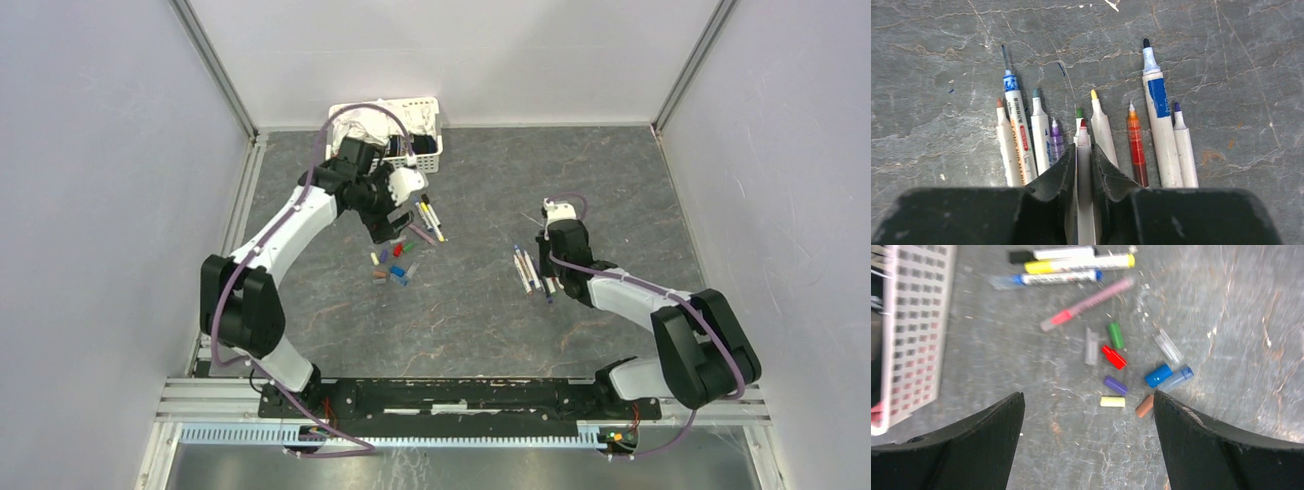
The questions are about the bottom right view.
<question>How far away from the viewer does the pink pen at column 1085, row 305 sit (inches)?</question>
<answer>~10 in</answer>
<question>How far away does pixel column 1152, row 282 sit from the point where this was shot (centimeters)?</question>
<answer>~25 cm</answer>
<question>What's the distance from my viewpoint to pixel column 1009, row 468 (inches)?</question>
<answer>~5 in</answer>
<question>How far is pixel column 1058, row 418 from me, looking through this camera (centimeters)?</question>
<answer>~31 cm</answer>
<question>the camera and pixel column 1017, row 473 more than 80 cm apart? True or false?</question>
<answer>false</answer>
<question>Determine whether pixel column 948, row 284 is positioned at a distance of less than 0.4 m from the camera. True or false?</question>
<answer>true</answer>
